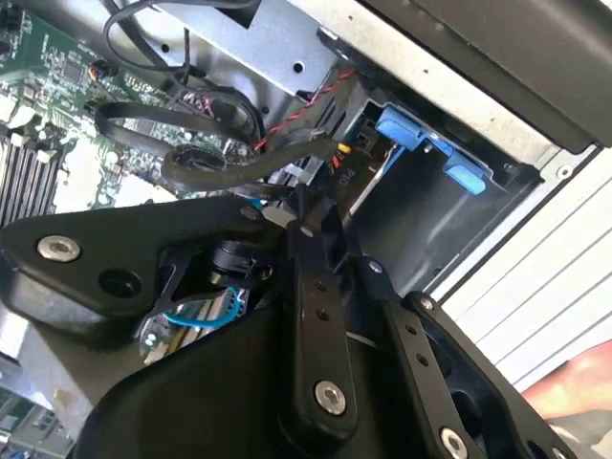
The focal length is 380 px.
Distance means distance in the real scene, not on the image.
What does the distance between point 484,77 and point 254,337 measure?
10.3 cm

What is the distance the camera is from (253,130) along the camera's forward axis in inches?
11.21

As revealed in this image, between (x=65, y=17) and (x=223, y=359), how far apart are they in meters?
0.299

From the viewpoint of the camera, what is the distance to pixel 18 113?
0.286 metres

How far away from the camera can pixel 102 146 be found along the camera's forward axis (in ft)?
0.967

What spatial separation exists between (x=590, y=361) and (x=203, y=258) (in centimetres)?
61.7

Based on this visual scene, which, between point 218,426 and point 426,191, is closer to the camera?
point 218,426

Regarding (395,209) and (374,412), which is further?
(395,209)

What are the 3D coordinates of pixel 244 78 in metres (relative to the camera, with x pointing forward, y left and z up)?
(0.272, 0.044, 0.107)

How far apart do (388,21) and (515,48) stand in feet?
0.126

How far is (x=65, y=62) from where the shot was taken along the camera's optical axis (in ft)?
0.879

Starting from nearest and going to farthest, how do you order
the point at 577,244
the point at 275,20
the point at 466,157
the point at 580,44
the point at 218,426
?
1. the point at 218,426
2. the point at 580,44
3. the point at 466,157
4. the point at 275,20
5. the point at 577,244

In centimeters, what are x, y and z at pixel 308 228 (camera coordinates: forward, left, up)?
(11.9, -0.1, 0.0)

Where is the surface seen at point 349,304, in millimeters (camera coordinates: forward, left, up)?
(114, -13, -23)

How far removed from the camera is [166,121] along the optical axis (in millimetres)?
275

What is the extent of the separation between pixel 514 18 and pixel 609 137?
0.051m

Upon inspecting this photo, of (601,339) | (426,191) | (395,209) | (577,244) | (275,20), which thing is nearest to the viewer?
(275,20)

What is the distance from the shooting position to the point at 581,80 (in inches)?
4.48

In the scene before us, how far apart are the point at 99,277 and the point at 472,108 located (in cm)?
11.6

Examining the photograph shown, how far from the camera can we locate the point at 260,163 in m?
0.126

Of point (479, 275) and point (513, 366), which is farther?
point (513, 366)

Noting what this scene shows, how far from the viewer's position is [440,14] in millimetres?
108

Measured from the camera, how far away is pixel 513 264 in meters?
0.340
